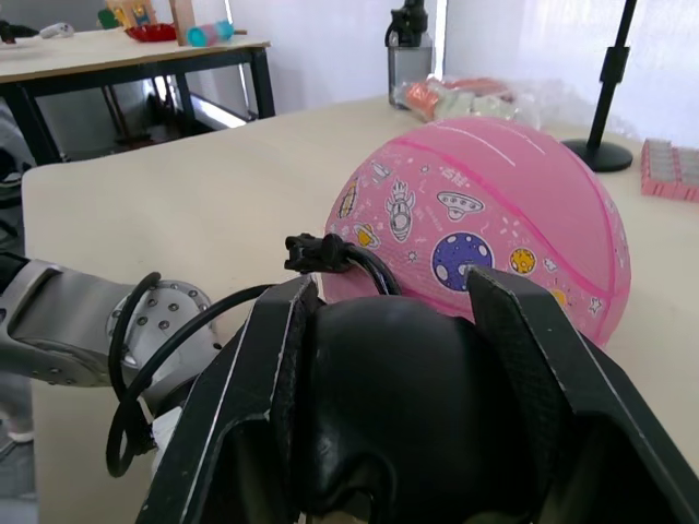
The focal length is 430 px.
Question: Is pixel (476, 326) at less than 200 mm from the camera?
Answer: Yes

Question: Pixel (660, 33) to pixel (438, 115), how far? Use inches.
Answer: About 13.9 in

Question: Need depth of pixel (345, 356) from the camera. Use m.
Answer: About 0.072 m

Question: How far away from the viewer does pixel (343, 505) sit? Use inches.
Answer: About 2.4 in

